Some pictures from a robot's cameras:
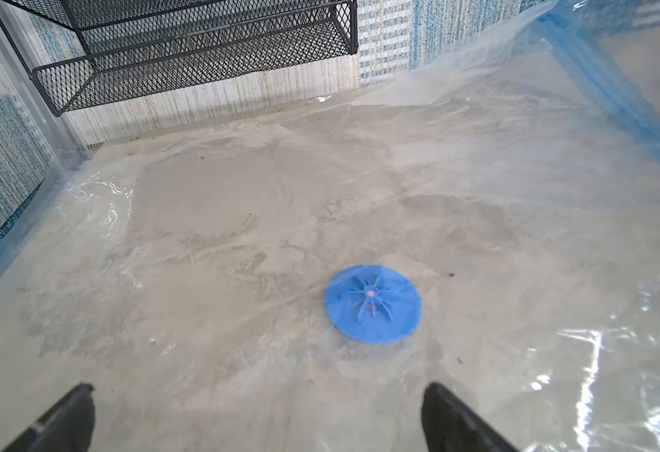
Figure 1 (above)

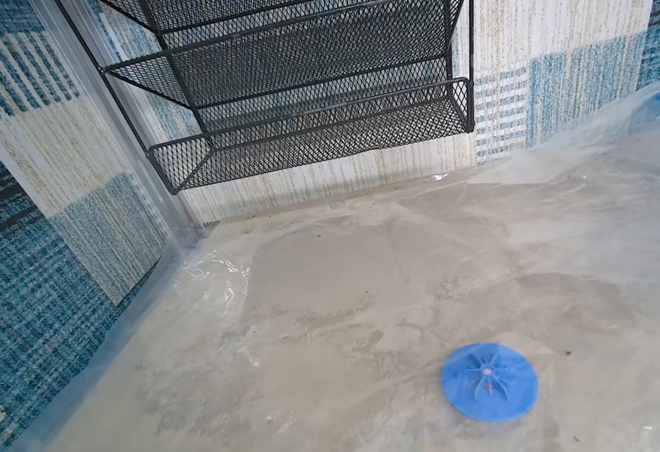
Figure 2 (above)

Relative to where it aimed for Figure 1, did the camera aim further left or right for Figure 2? left
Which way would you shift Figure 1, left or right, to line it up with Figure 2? right
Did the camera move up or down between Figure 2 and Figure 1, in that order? down
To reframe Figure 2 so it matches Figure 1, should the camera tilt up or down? down
